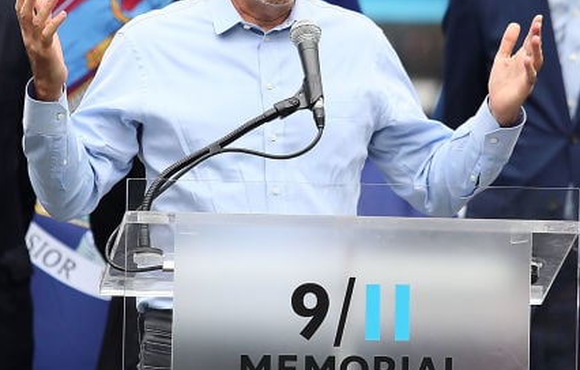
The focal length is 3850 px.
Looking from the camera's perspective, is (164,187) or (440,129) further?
(440,129)

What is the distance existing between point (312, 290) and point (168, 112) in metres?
1.38

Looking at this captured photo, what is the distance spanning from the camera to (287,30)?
8.07 metres

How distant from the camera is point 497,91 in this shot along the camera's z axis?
7.59m

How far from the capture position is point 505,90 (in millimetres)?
7558

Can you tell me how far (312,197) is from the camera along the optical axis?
23.0ft

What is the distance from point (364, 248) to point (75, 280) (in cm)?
573

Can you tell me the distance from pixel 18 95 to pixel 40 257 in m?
2.19

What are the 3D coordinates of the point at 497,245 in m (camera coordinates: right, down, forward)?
(0.36, 0.10, 6.66)

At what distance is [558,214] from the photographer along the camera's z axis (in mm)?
6646

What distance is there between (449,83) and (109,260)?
13.8 feet

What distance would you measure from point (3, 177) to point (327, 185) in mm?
3467

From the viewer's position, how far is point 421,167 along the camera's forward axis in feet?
27.1

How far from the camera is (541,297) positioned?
678 centimetres

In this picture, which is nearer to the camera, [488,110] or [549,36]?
[488,110]

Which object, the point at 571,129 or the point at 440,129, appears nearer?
the point at 440,129

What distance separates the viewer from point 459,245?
6.63 m

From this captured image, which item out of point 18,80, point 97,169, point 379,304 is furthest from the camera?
point 18,80

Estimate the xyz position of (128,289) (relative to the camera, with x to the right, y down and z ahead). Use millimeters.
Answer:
(-290, 187, 6913)

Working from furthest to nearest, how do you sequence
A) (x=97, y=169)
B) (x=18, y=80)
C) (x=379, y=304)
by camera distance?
(x=18, y=80) > (x=97, y=169) > (x=379, y=304)

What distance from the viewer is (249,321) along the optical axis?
21.7ft

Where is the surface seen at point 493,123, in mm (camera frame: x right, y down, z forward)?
(403, -123, 7613)

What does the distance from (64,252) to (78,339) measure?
0.34 m
